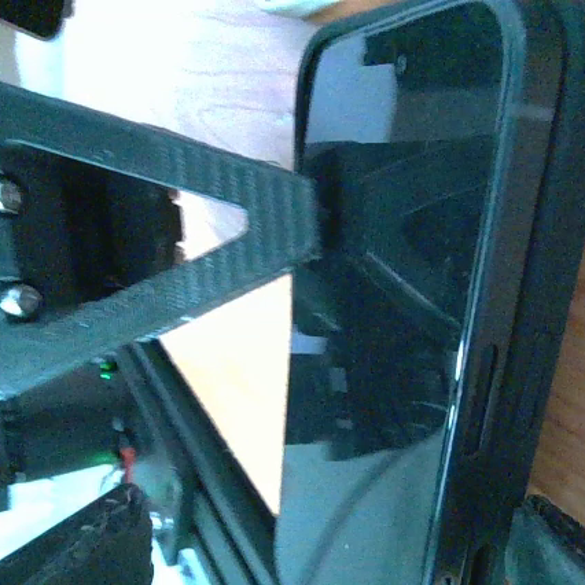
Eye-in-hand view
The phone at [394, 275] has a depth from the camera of 10.0 centimetres.
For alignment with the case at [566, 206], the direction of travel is right.
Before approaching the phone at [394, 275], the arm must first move 1.1 centimetres to the right and 3.5 centimetres up.
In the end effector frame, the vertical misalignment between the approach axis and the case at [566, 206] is 5.2 centimetres up.
